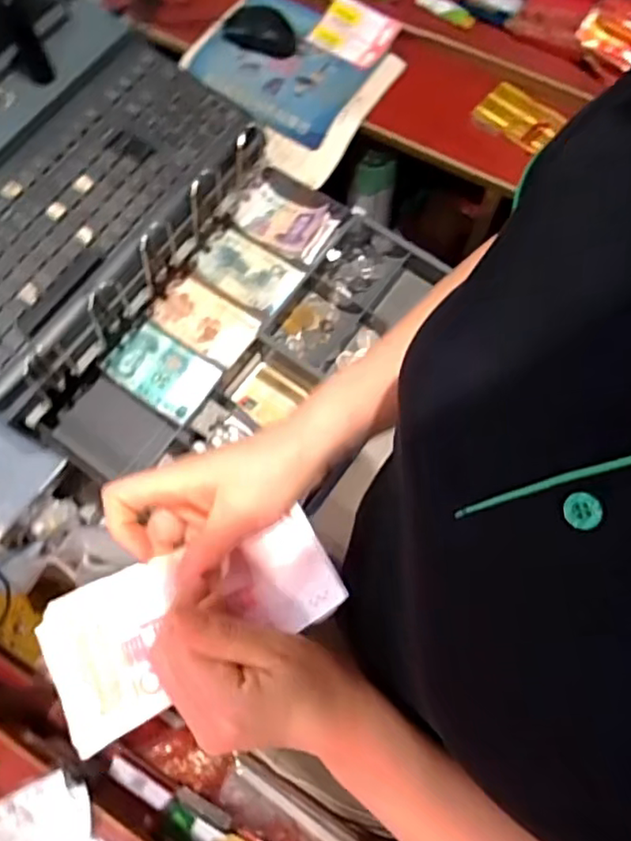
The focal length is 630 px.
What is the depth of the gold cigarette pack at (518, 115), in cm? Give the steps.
Edge pixels: (484, 96), (552, 139)
True span ≈ 9.4 cm
Span in the image = sqrt((552 - 484)^2 + (139 - 96)^2) = 80 px
Depth = focal length * true span / span in the image = 630 * 9.4 / 80 = 74.0 cm
